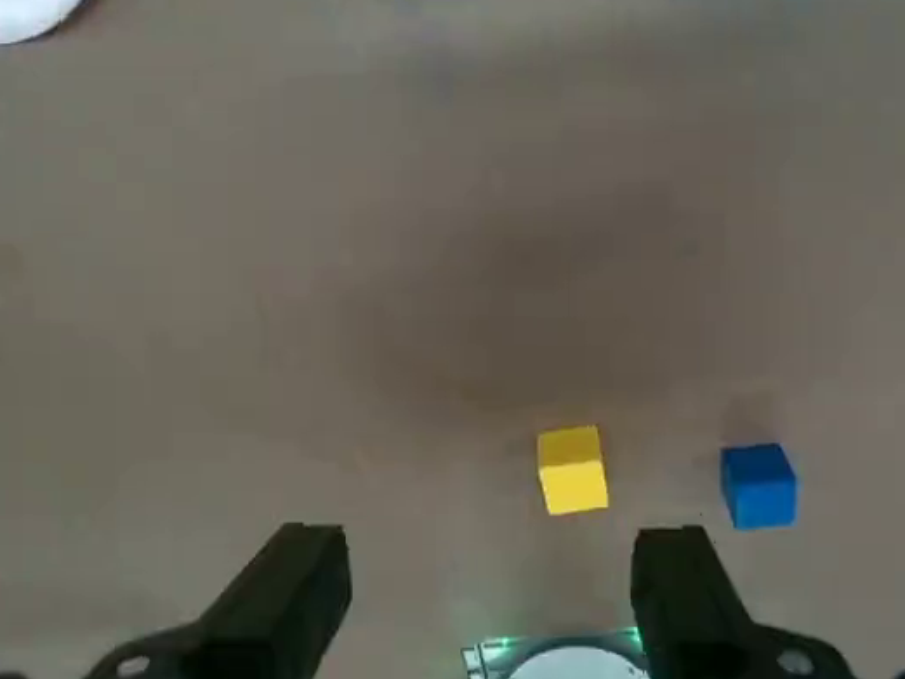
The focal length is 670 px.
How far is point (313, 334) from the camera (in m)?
0.515
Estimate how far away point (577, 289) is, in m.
0.501
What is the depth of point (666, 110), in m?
0.440
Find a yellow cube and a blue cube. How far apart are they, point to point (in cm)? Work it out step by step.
Yellow cube: at (570, 455), depth ≈ 52.9 cm
Blue cube: at (759, 478), depth ≈ 53.7 cm
Offset in the image plane ≈ 15.4 cm
Depth offset = 53.7 − 52.9 = 0.8 cm
Total distance = √(offset in the image plane² + depth offset²) = √(15.4² + 0.8²) = 15.4 cm
